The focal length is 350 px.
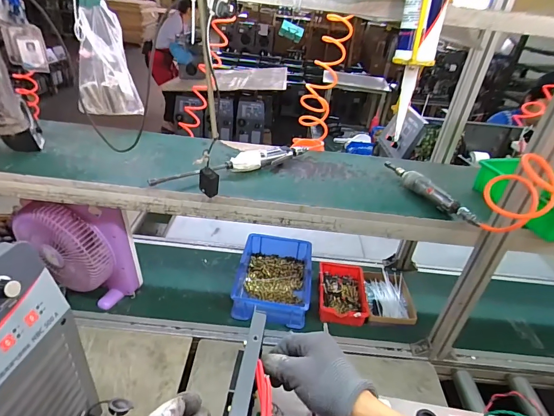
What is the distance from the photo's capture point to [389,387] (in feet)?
2.81

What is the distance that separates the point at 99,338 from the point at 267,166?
58.7 centimetres

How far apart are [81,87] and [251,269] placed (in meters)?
0.70

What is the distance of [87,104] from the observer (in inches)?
37.68

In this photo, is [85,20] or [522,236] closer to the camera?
[522,236]

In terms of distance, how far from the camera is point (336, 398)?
30.9 centimetres

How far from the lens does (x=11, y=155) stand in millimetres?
773

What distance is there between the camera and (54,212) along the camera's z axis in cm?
81.7

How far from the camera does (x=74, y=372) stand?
57.0 cm

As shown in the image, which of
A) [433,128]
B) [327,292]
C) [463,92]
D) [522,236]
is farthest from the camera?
[433,128]

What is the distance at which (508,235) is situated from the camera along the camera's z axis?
69.1 cm

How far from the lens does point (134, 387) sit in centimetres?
77.0

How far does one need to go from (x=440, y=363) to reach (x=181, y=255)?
0.82 meters

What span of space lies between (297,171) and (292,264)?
1.313 ft

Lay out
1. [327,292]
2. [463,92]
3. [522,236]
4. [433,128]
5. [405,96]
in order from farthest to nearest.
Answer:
[433,128] > [327,292] > [463,92] > [522,236] > [405,96]

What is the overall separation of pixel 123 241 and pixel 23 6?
93.5 cm

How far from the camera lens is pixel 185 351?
0.86 metres

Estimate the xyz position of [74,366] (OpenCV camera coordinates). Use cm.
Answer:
(-32.9, 25.8, 56.9)

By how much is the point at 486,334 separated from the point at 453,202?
79.4 cm

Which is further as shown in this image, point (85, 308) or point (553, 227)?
point (85, 308)

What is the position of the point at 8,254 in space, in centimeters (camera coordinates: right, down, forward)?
(-33.5, 5.8, 43.6)

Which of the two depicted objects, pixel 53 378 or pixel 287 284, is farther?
pixel 287 284

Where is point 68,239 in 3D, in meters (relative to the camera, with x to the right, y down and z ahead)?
(-0.493, 0.075, 0.825)
